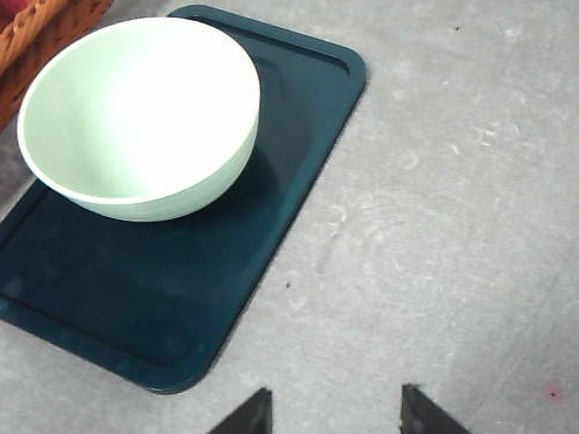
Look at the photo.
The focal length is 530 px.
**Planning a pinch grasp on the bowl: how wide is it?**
Roughly 4.9 in.

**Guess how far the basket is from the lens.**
Around 12.1 in.

